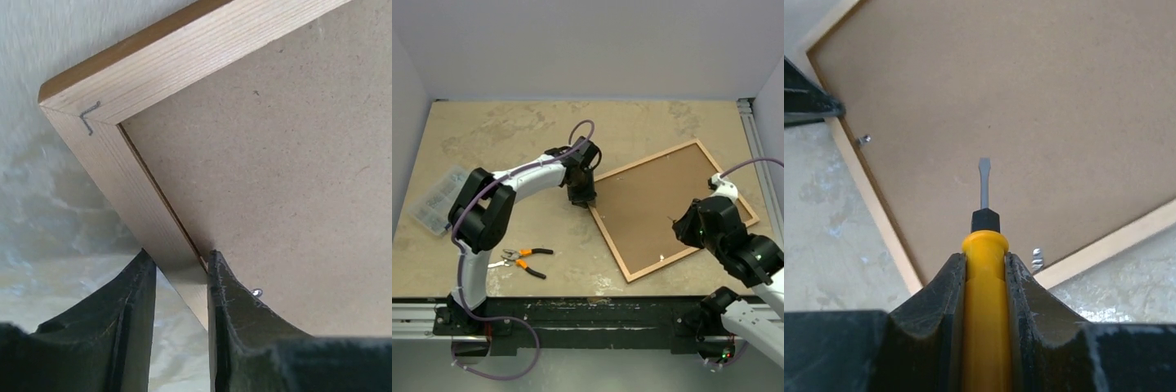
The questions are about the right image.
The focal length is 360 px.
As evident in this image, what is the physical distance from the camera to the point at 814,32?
386mm

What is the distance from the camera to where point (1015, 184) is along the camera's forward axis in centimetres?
29.9

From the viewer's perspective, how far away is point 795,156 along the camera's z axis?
40.1cm

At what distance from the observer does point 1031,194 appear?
0.965 feet

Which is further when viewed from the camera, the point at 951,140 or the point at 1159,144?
the point at 951,140

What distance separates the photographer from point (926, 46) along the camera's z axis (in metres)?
0.332

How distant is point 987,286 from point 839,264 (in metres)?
0.306

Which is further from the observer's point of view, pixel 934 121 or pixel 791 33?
pixel 791 33

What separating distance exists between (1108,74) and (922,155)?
174 mm

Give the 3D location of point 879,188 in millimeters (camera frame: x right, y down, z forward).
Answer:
(-98, -8, 350)

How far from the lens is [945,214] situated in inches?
12.78

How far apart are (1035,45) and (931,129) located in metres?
0.116

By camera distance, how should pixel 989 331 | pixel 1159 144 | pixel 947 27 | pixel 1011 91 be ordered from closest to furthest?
pixel 989 331, pixel 1159 144, pixel 1011 91, pixel 947 27

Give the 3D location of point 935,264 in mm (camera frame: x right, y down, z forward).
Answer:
(-42, 64, 332)

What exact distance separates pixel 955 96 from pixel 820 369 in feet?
1.004

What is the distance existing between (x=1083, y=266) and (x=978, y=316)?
19.3 cm

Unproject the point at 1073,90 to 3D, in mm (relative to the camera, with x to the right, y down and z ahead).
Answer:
(74, -84, 281)

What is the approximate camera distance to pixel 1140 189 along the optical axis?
10.36 inches

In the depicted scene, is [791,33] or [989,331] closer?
[989,331]

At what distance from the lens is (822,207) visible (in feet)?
1.272

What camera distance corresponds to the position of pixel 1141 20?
0.263 metres

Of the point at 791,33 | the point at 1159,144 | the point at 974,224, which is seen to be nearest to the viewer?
the point at 974,224

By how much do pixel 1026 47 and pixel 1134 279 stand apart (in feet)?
0.677
